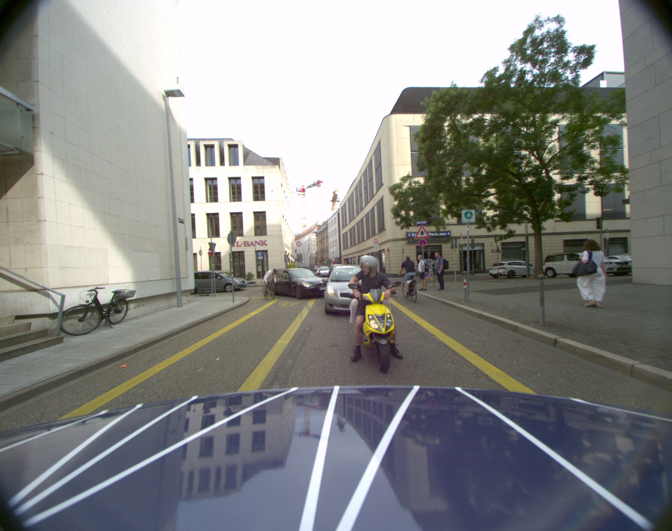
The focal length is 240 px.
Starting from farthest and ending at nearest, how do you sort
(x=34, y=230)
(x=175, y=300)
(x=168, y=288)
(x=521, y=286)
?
(x=521, y=286) > (x=175, y=300) > (x=168, y=288) > (x=34, y=230)

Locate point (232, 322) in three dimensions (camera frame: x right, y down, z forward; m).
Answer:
(-3.39, 1.76, 7.64)

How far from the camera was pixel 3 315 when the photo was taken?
5.03 metres

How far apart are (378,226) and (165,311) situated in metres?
26.9

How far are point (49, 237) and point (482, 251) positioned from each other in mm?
31561

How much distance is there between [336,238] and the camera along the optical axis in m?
70.1

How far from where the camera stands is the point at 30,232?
5.06 meters

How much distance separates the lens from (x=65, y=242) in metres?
5.58

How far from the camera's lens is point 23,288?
16.2 ft

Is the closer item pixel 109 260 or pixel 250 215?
pixel 109 260

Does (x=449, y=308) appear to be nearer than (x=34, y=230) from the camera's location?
No

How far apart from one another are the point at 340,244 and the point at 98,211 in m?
60.5

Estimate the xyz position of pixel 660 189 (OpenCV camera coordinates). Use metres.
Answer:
(10.95, -2.67, 7.99)

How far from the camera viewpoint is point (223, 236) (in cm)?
2441

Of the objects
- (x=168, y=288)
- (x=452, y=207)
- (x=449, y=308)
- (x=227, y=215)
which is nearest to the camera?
(x=449, y=308)

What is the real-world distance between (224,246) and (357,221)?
27.7 m

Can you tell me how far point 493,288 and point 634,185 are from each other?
587 centimetres

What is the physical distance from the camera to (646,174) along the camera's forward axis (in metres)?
8.33

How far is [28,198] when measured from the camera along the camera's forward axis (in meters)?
5.04

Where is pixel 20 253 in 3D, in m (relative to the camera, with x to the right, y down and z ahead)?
(-6.79, -0.31, 5.06)

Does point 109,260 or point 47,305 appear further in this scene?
point 109,260

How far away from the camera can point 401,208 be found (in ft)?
54.4

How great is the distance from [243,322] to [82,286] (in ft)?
13.0
